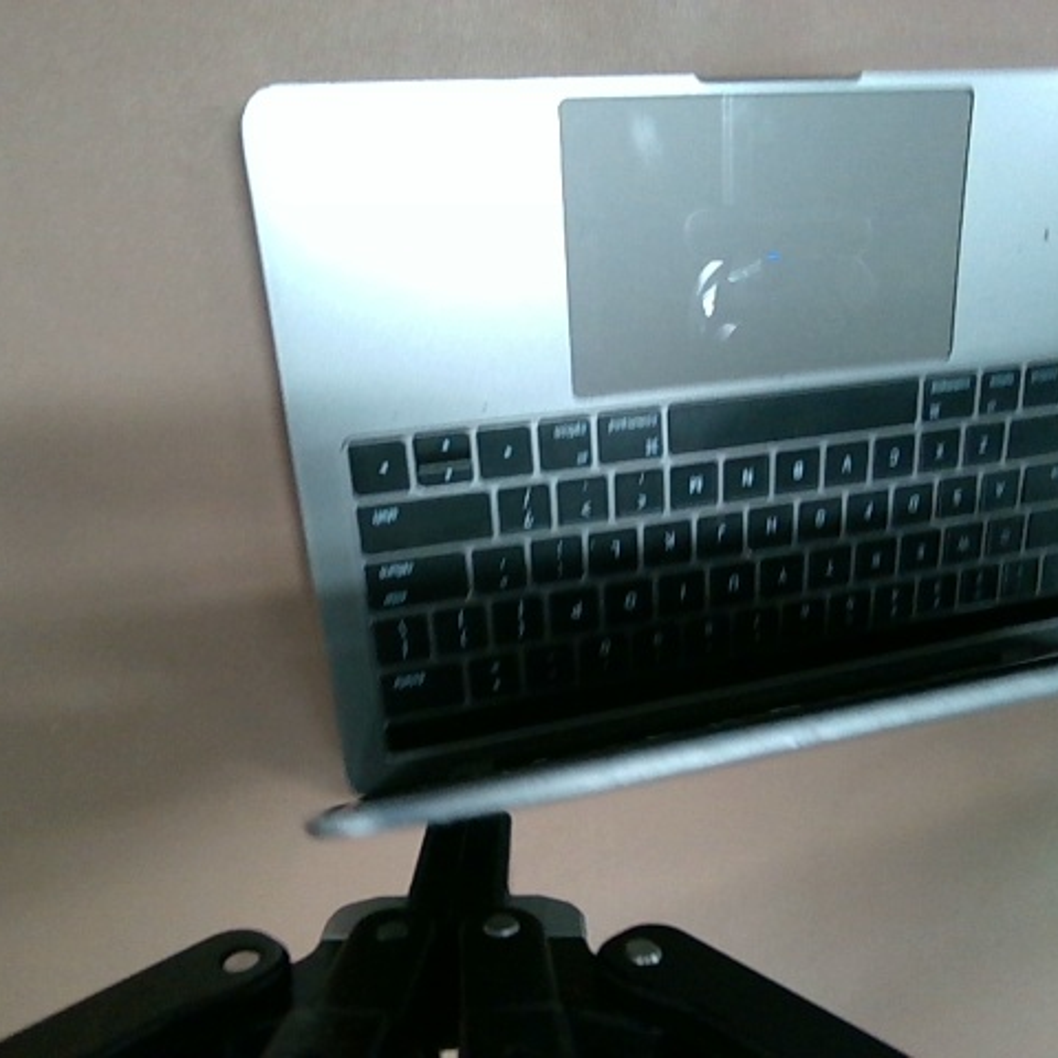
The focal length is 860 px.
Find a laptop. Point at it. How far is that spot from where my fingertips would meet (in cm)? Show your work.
Where the fingertips would meet: at (471, 861), depth ≈ 16.4 cm
Laptop: at (710, 397), depth ≈ 27.2 cm
Ahead = object depth - fingertip depth = 27.2 - 16.4 = 10.8 cm
Right of the fingertips ≈ 7.0 cm
Down from the fingertips ≈ -10.7 cm
Straight-line distance = sqrt(ahead^2 + right^2 + down^2) = sqrt(10.8^2 + 7.0^2 + (-10.7)^2) = 16.7 cm
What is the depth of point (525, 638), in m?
0.281
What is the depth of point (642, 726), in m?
0.303
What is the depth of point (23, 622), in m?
0.246
